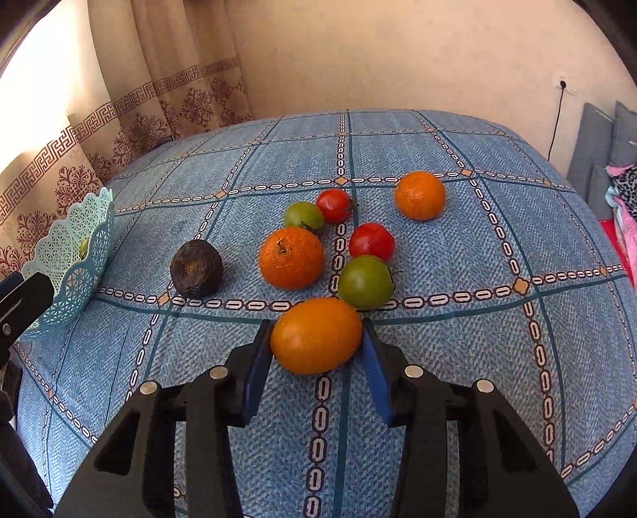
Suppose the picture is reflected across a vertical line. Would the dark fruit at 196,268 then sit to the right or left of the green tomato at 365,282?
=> Right.
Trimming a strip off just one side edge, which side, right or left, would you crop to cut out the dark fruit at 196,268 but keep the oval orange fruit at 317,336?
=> Left.
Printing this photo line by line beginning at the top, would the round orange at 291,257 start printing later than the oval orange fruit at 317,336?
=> No.
